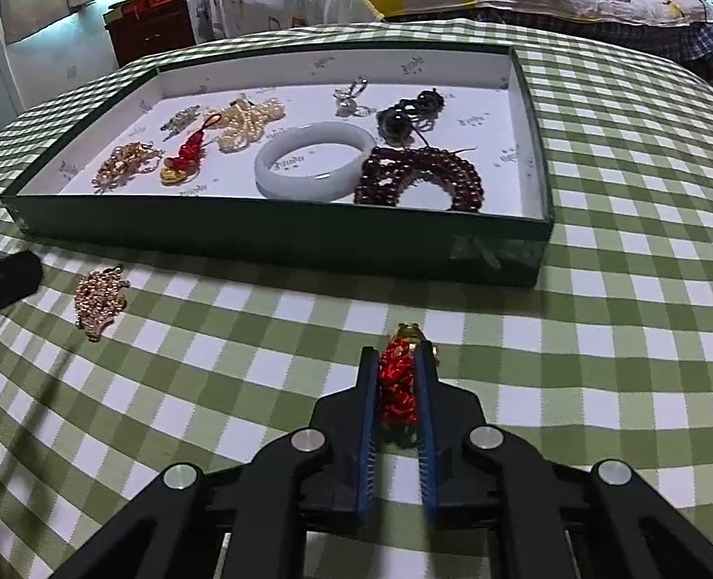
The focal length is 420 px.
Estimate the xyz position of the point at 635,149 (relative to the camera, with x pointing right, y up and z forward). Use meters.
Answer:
(0.178, 0.088, 0.211)

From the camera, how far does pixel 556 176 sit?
0.197m

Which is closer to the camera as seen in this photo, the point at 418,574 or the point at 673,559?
the point at 673,559

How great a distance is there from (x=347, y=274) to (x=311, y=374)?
0.047 m

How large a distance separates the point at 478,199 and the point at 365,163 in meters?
0.059

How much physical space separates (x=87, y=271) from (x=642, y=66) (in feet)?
1.951

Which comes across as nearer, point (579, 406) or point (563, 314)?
point (579, 406)

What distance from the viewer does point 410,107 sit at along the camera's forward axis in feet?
0.798

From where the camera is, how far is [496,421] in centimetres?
11.9

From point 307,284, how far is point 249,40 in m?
0.451

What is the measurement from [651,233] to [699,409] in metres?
0.094

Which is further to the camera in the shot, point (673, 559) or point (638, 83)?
point (638, 83)

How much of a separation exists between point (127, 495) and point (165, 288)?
3.69 inches

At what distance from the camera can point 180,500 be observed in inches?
2.32

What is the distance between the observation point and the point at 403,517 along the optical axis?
104 millimetres

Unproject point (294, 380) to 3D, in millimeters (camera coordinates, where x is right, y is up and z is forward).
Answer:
(-21, -31, 138)

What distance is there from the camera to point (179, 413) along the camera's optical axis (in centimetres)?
13.3

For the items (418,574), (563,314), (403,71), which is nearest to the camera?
(418,574)

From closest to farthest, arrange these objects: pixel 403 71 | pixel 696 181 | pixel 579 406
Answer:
pixel 579 406 < pixel 696 181 < pixel 403 71

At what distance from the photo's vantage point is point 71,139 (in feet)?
0.836

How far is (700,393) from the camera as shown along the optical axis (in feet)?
0.353

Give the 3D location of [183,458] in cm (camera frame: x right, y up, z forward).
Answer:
(-5.8, -5.7, 12.2)

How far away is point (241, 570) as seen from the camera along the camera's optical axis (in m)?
0.047
